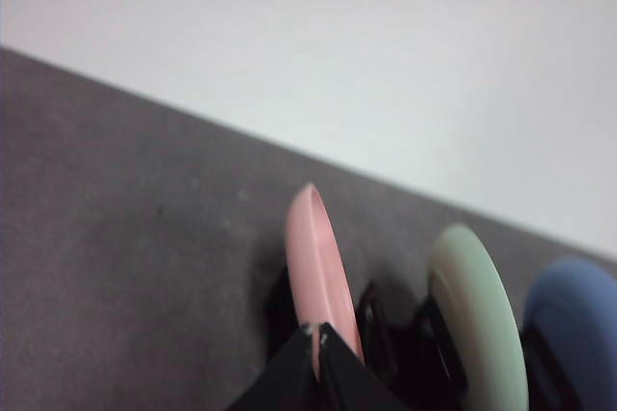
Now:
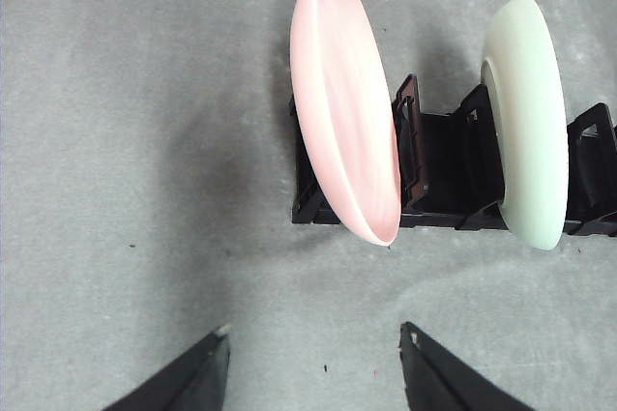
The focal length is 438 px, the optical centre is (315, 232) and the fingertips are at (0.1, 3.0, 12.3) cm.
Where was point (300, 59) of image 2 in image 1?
[298, 238]
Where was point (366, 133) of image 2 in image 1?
[337, 319]
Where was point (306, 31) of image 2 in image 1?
[304, 218]
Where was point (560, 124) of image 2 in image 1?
[510, 317]
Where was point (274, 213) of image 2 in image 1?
[239, 395]
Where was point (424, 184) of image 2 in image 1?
[393, 365]
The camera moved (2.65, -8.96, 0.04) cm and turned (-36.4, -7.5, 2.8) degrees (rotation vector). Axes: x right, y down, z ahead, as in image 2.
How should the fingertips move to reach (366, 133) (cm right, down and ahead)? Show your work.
In image 1: (337, 319)
Lens distortion: small
Without the rotation = (337, 319) rotated by (36.4, 7.5, -2.8) degrees = (399, 22)
Parallax in y = 22 − 133 = -111 px
Pixels from centre = 22 − 232 = -210 px
Depth = (focal length × move down − pixels from centre × move ahead) ÷ parallax = (438 × (-8.96) − (-210) × 0.04) ÷ (-111) = (-3924.48 − (-8.4)) ÷ (-111) = -3916.08 ÷ (-111) = 35.3 cm
Right of the camera = (x − centre x) × depth ÷ focal length = (366 − 315) × 35.3 ÷ 438 = 4.1 cm
Down from the camera = (y − centre y) × depth ÷ focal length = (133 − 232) × 35.3 ÷ 438 = -8.0 cm
Offset = (right, down, depth) − fingertips = (4.1, -8.0, 35.3) − (0.1, 3.0, 12.3) = (4.0, -11.0, 23.0) cm
Between the fingers? no
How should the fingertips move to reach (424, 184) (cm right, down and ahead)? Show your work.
In image 1: (393, 365)
Lens distortion: small
Without the rotation = (393, 365) rotated by (36.4, 7.5, -2.8) degrees = (457, 70)
Parallax in y = 70 − 184 = -114 px
Pixels from centre = 70 − 232 = -162 px
Depth = (focal length × move down − pixels from centre × move ahead) ÷ parallax = (438 × (-8.96) − (-162) × 0.04) ÷ (-114) = (-3924.48 − (-6.48)) ÷ (-114) = -3918 ÷ (-114) = 34.4 cm
Right of the camera = (x − centre x) × depth ÷ focal length = (424 − 315) × 34.4 ÷ 438 = 8.6 cm
Down from the camera = (y − centre y) × depth ÷ focal length = (184 − 232) × 34.4 ÷ 438 = -3.8 cm
Offset = (right, down, depth) − fingertips = (8.6, -3.8, 34.4) − (0.1, 3.0, 12.3) = (8.5, -6.8, 22.1) cm
Between the fingers? no
